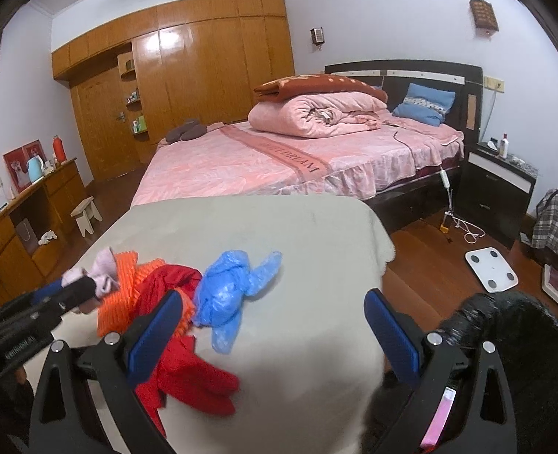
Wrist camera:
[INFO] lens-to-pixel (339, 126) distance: 1061mm
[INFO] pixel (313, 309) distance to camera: 228mm
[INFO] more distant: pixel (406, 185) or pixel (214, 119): Pixel (214, 119)
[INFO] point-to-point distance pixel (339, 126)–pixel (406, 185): 456mm
